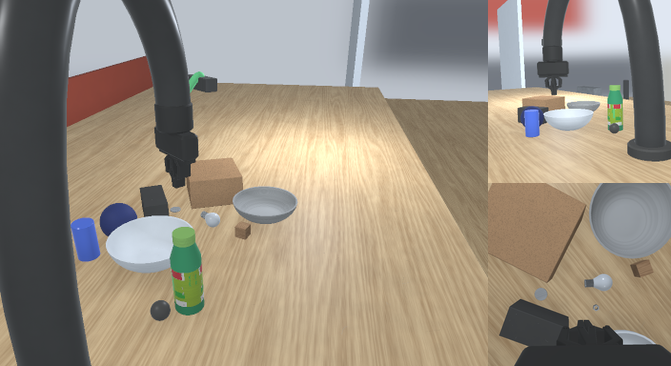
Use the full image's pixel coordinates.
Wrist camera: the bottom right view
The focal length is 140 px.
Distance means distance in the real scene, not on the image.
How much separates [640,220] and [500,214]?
215mm

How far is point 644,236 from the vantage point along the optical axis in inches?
9.74

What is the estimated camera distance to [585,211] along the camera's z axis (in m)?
0.244

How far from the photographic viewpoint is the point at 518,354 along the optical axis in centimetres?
25.1

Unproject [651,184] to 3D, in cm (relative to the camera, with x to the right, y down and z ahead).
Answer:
(10.8, -13.6, 22.7)

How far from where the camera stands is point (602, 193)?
0.735 ft

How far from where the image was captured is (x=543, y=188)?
17.6 centimetres

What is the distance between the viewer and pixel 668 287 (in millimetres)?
265

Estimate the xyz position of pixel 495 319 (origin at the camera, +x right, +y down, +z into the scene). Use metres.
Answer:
(-0.149, 0.080, 0.243)

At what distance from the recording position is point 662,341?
10.66 inches

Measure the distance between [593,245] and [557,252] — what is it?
0.284 ft

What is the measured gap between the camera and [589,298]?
0.836 feet

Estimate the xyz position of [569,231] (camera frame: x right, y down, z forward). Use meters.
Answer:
(-0.013, -0.055, 0.182)

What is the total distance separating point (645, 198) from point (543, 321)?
0.250 meters

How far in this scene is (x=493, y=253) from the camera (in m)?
0.176

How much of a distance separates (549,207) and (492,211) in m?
0.072
